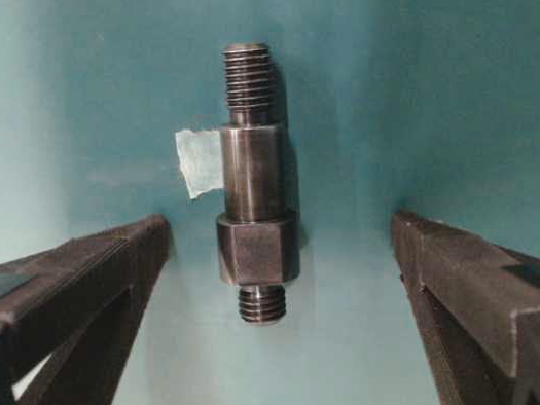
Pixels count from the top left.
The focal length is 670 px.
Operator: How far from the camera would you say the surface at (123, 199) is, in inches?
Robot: 6.5in.
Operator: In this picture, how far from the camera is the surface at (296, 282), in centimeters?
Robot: 17.2cm.
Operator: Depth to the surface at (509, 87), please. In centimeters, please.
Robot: 15.9cm.
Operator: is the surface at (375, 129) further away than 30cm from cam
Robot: No.
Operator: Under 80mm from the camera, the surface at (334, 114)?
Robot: No.
